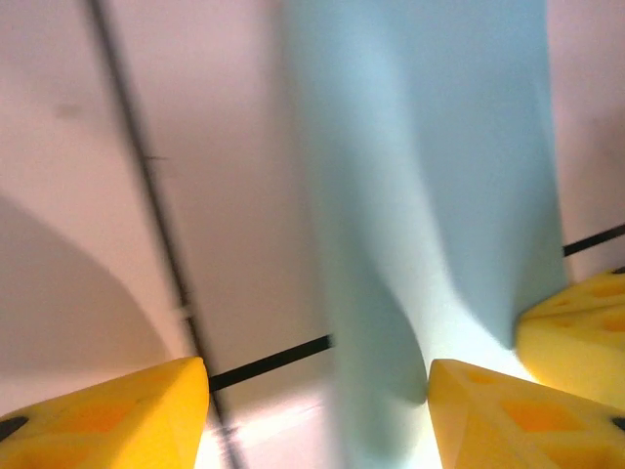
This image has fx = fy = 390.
(1) Which one is deeper in the image, the point at <577, 245> or the paper at <430, 176>?
Solution: point at <577, 245>
(2) How far back from the lens is the point at <607, 404> (millimetres)?
Solution: 98
(3) Which is closer: the point at <506, 125>, the point at <32, 186>?
Solution: point at <32, 186>
